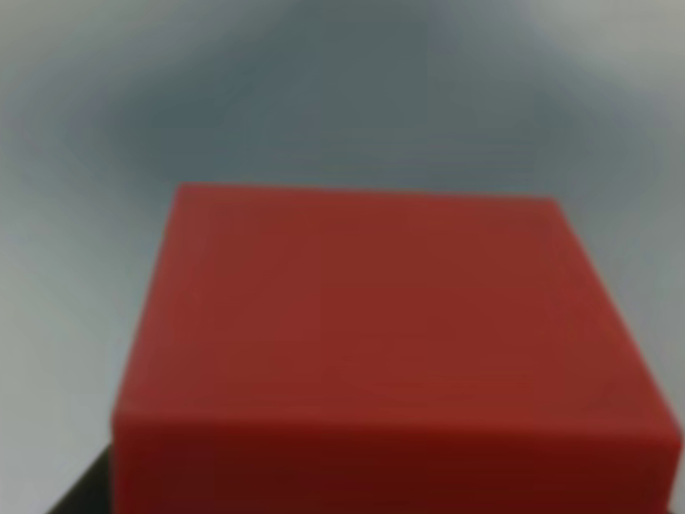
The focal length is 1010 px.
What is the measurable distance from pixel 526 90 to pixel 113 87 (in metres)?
0.071

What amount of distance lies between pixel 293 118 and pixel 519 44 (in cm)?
4.0

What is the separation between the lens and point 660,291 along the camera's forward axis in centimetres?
17.4

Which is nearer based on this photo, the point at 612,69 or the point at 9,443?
the point at 612,69

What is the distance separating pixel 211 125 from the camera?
0.573 feet

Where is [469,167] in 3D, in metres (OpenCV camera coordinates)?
(0.022, -0.015, 0.172)

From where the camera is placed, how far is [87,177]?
180mm

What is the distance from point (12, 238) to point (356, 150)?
0.066m

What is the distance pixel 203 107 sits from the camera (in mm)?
174

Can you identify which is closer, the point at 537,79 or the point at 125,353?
the point at 537,79

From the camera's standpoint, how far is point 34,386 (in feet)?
0.635

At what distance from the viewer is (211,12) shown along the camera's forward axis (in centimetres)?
16.9

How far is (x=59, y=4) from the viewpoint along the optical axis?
171 mm

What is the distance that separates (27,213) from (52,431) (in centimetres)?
4.3

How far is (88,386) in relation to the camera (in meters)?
0.192

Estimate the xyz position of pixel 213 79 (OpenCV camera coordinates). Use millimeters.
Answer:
(-22, -31, 172)

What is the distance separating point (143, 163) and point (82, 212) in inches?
0.59

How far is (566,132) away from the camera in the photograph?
0.168 meters

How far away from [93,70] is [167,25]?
1.6 cm

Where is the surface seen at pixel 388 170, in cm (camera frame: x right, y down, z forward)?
(0.8, -1.5, 17.4)

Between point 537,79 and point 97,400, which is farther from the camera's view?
point 97,400
